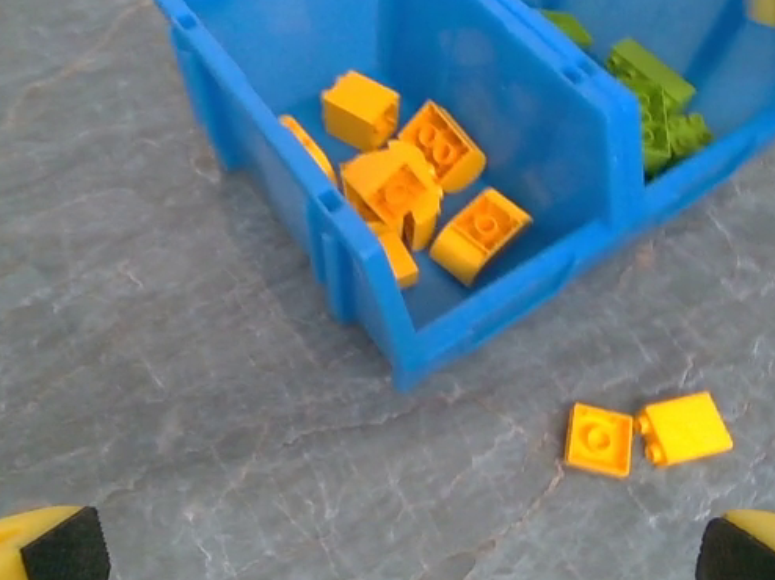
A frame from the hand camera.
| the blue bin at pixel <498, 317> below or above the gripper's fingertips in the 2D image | above |
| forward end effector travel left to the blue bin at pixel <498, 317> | 21.6 centimetres |
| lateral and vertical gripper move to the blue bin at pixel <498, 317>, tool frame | 4.8 centimetres to the right, 7.0 centimetres down |
